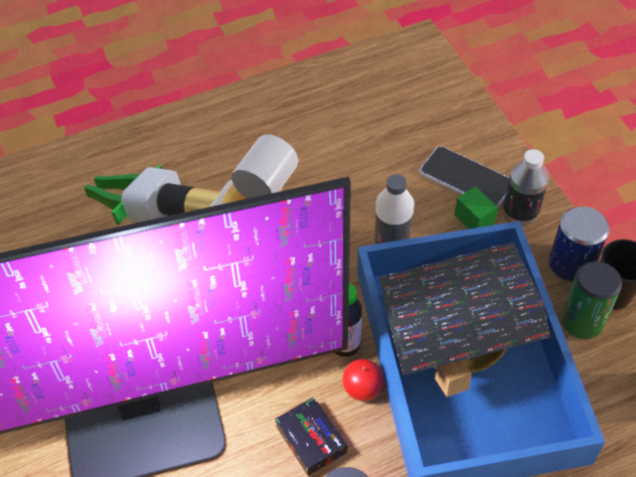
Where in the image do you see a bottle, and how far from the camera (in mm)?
(526, 189), 1536 mm

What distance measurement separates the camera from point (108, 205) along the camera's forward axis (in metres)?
1.46

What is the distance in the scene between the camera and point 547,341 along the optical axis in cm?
145.0

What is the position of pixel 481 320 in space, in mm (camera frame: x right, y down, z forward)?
(218, 109, 1292)

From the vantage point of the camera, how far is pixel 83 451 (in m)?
1.38

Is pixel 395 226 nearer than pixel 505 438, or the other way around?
pixel 505 438

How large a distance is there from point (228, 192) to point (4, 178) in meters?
0.56

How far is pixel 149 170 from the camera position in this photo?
1.46 metres

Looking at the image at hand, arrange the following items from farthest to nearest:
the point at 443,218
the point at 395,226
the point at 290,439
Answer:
1. the point at 443,218
2. the point at 395,226
3. the point at 290,439

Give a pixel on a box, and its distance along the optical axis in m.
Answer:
(311, 435), 1.371 m

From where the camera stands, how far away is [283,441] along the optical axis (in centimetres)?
139.5

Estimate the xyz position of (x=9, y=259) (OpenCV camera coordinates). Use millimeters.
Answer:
(-330, 23, 1040)

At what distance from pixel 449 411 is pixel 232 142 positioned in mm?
633

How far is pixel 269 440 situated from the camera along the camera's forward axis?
4.582ft

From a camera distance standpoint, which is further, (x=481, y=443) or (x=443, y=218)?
(x=443, y=218)

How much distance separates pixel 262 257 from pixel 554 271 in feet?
1.94

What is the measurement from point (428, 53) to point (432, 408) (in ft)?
2.46

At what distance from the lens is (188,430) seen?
1.40 metres

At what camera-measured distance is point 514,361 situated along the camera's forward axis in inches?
57.58
